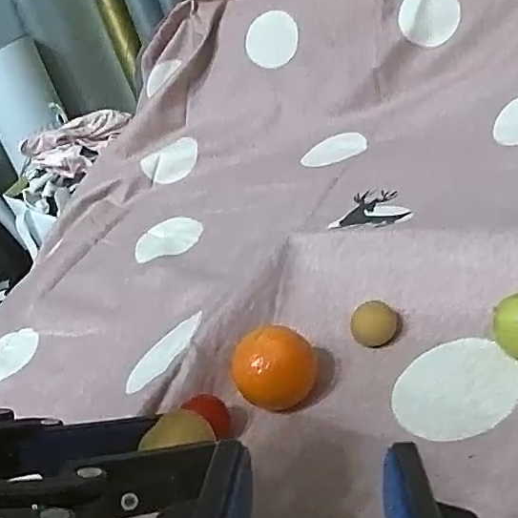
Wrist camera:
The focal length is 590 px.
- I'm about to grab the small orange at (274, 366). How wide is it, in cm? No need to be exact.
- 5 cm
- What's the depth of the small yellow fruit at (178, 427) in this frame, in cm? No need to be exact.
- 19 cm
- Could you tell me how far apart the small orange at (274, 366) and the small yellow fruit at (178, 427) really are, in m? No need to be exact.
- 0.12 m
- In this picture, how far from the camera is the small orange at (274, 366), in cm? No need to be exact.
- 30 cm
